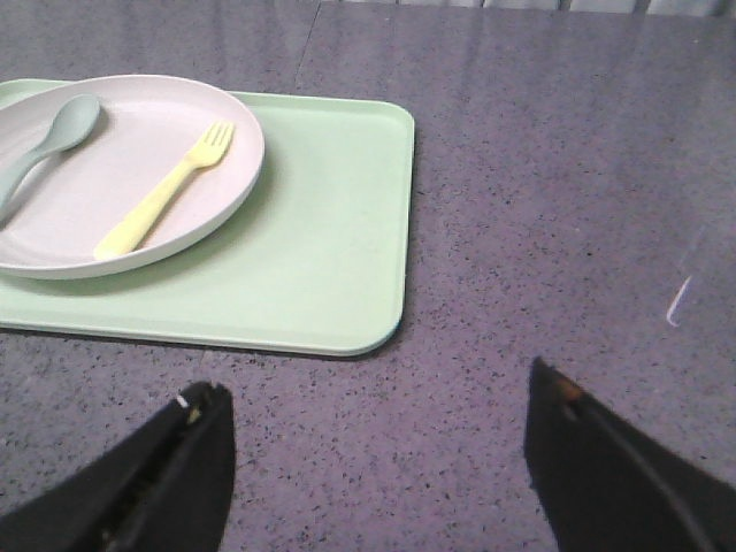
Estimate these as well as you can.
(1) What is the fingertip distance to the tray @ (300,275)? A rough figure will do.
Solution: about 0.25m
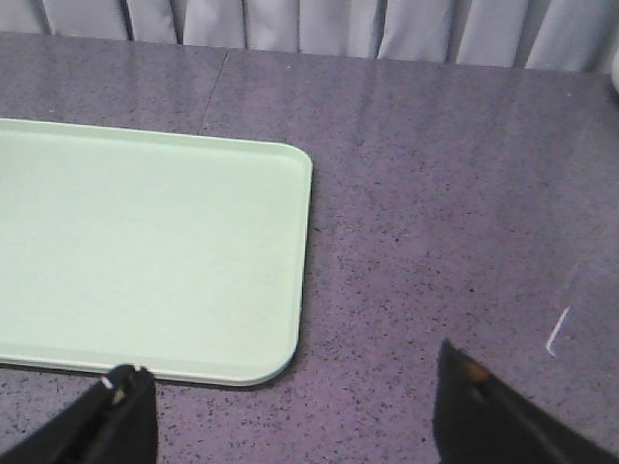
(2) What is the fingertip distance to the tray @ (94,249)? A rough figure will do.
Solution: about 0.32m
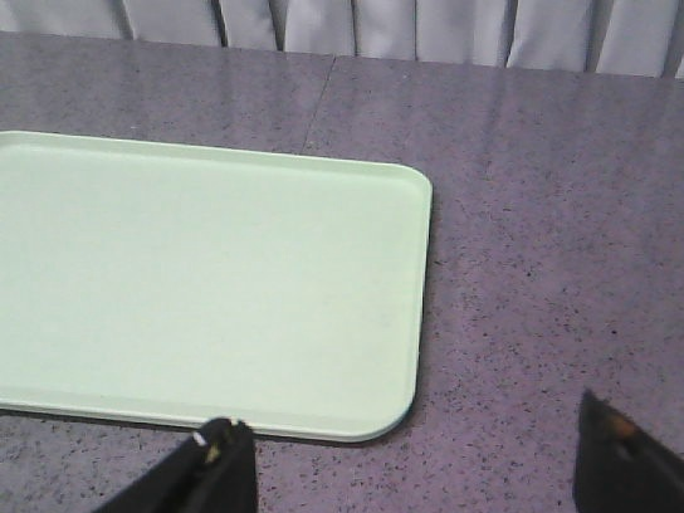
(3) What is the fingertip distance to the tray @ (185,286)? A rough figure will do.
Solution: about 0.32m
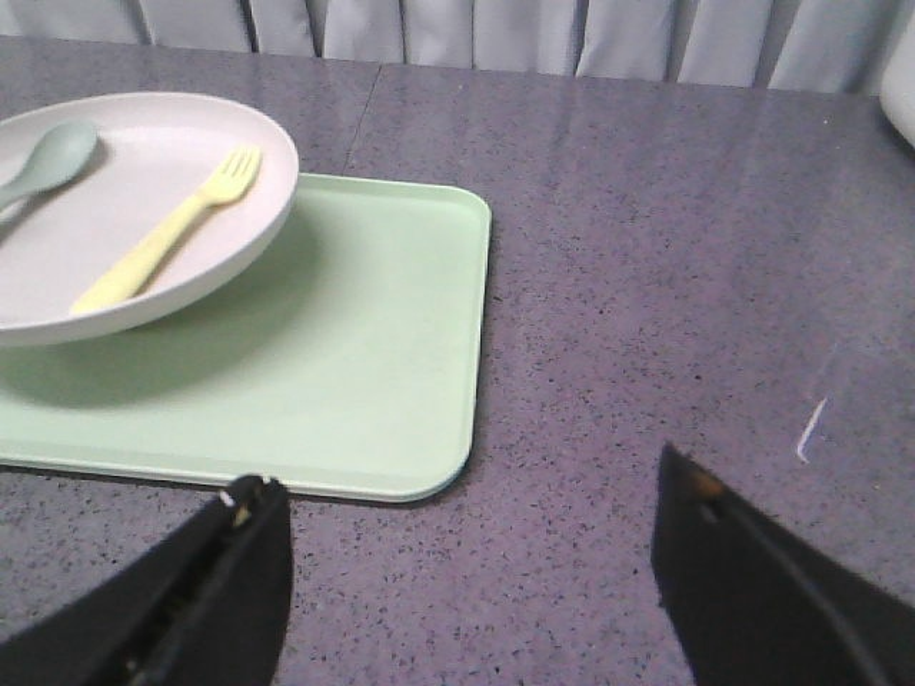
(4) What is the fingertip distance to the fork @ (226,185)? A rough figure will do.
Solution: about 0.38m
